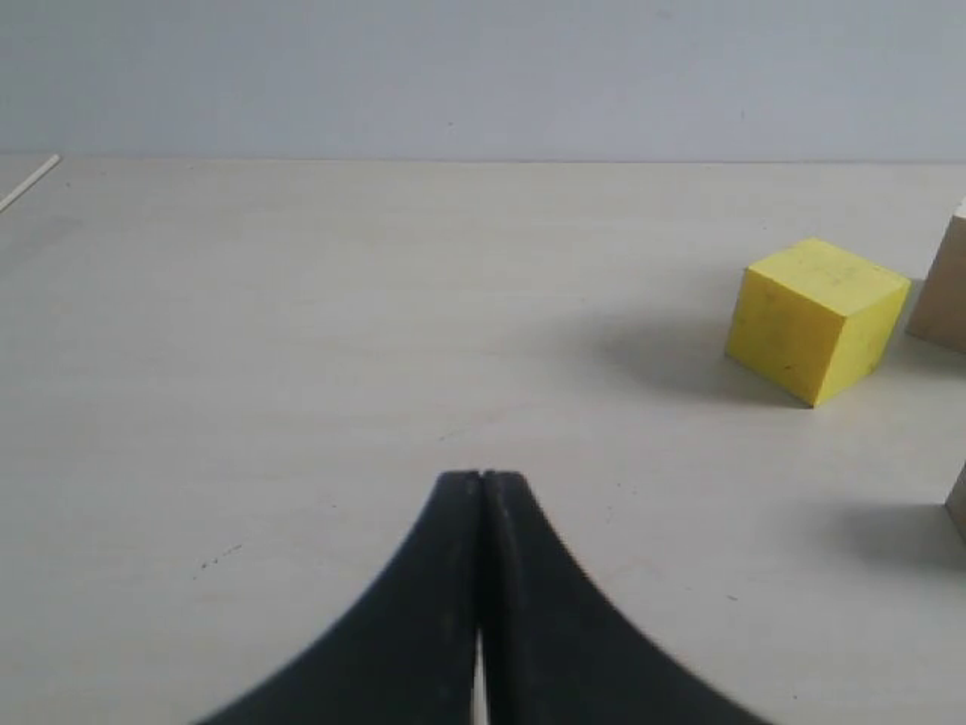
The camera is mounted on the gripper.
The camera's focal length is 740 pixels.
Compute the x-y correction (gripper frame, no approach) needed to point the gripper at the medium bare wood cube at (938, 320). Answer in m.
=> In the end effector's frame, pointing the fingers straight at the medium bare wood cube at (938, 320) calls for a shift of 0.266 m to the right and 0.078 m down.
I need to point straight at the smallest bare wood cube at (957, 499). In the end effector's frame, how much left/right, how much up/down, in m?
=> Go 0.212 m to the right and 0.118 m down.
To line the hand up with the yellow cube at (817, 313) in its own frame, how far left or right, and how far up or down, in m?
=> Aligning the claw with the yellow cube at (817, 313) in the end effector's frame takes 0.167 m to the right and 0.053 m down.
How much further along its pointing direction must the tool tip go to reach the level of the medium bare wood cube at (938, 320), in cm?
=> Close to 31.3 cm.
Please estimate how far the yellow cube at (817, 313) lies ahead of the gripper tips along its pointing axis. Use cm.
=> Close to 25.3 cm.
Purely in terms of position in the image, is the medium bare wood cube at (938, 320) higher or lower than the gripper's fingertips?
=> The medium bare wood cube at (938, 320) is higher in the image.
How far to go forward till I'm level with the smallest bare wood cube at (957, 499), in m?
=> I'd say 0.188 m.
